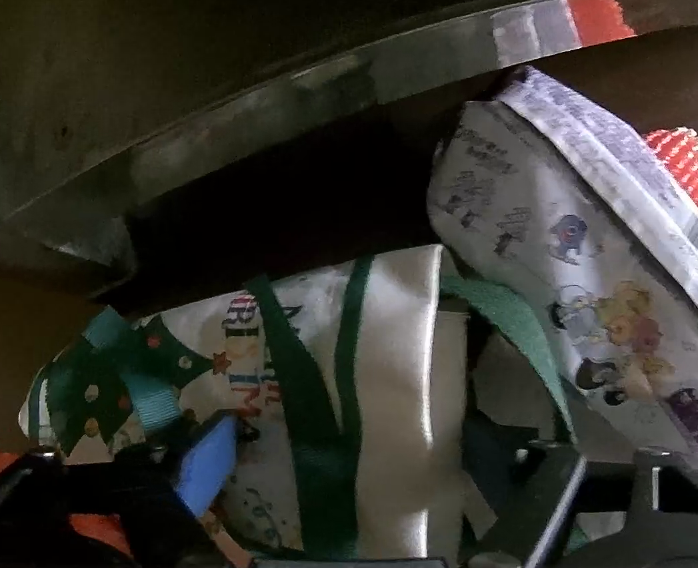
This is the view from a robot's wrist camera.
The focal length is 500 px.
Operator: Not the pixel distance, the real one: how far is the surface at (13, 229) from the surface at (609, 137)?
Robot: 18.8 cm
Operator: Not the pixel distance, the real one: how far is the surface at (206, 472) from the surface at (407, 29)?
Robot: 11.3 cm
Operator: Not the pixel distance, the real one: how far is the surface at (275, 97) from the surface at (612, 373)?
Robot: 12.7 cm
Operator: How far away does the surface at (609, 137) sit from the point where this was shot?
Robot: 14.7 cm
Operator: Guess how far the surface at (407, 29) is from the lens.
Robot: 10.6 cm
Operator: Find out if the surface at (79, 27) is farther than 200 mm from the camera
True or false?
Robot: false
